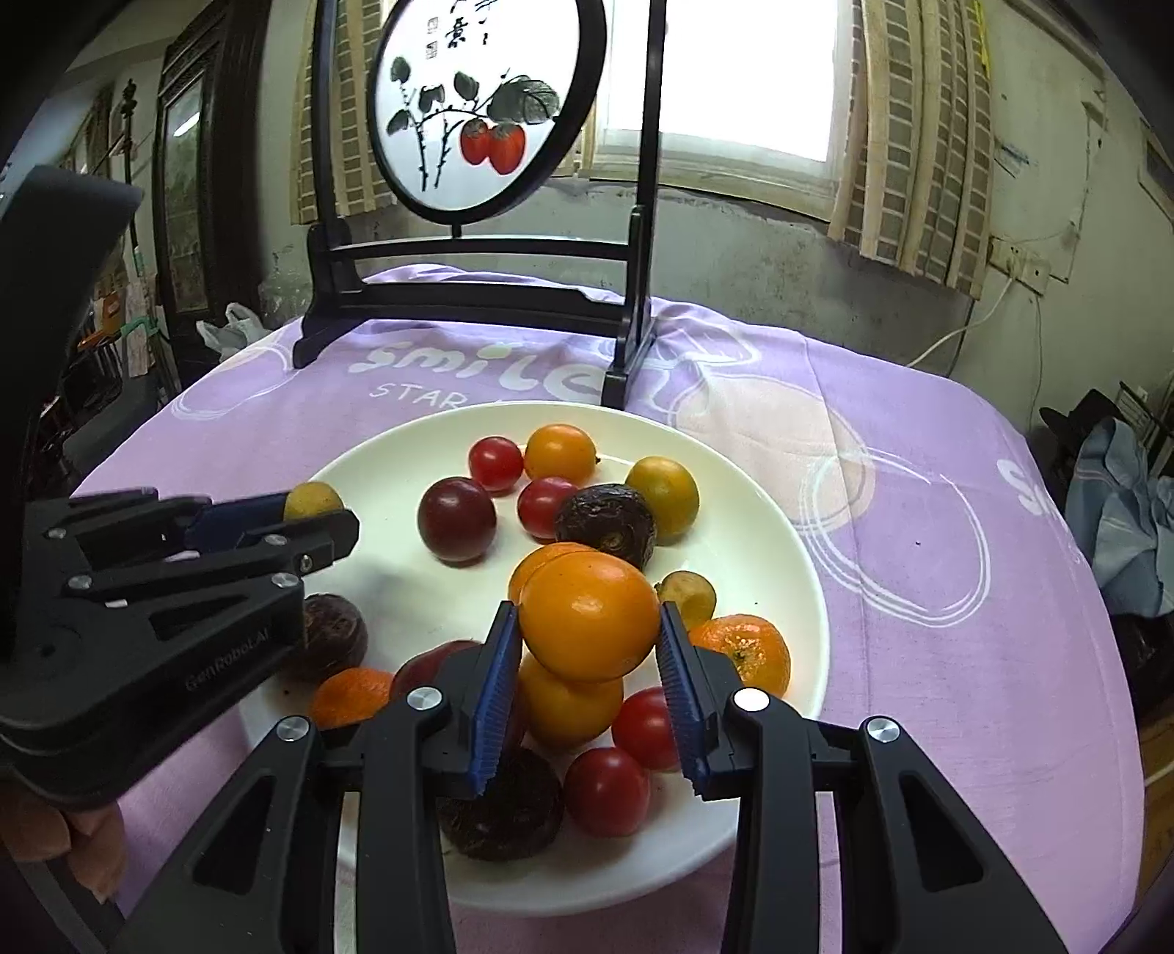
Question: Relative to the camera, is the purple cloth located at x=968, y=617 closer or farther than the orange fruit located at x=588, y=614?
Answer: farther

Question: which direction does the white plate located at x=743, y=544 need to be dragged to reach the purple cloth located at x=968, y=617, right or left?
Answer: right

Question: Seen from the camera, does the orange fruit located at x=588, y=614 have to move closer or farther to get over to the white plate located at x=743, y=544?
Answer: farther

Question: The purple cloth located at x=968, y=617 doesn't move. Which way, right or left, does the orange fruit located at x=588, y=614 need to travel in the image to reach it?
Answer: right

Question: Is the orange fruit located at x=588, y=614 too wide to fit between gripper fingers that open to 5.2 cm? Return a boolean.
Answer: False

